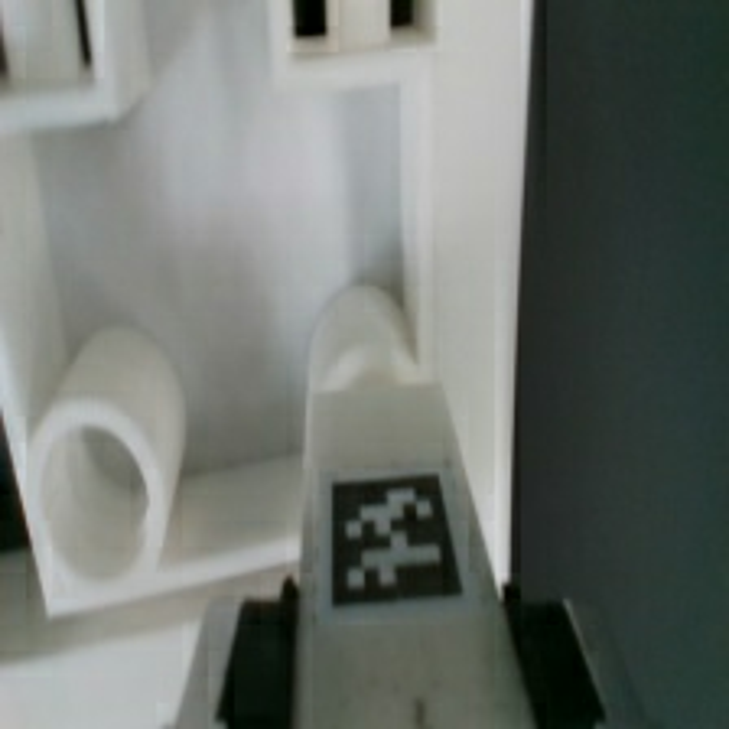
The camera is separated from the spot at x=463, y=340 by 126 millimetres.
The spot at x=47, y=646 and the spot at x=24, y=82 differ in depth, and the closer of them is the spot at x=24, y=82.
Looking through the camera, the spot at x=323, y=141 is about 138 millimetres away.
